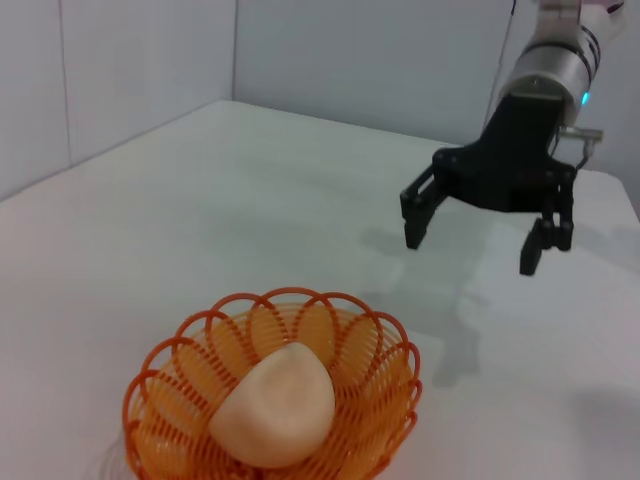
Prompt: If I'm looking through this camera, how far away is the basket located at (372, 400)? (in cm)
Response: Maybe 32.5 centimetres.

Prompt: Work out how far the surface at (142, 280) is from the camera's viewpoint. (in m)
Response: 0.420 metres or so.

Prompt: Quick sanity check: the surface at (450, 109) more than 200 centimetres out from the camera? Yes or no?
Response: no

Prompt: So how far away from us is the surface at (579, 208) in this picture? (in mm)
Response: Maybe 654 millimetres.

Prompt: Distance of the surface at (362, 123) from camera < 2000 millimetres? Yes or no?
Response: yes

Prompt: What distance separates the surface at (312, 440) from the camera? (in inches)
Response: Depth: 10.6 inches.

